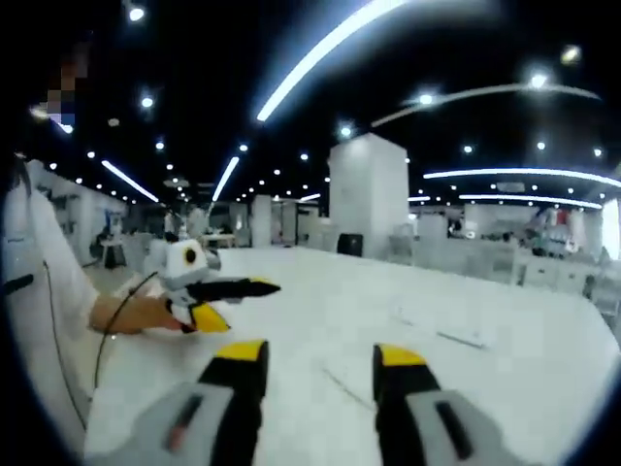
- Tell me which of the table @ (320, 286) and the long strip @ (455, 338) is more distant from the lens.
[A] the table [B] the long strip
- [A] the table
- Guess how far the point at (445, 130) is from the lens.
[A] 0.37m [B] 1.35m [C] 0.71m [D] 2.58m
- [D] 2.58m
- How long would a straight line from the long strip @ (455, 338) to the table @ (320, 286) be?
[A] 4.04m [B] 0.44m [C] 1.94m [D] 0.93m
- [B] 0.44m
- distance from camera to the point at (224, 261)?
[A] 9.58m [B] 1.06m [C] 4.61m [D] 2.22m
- [B] 1.06m
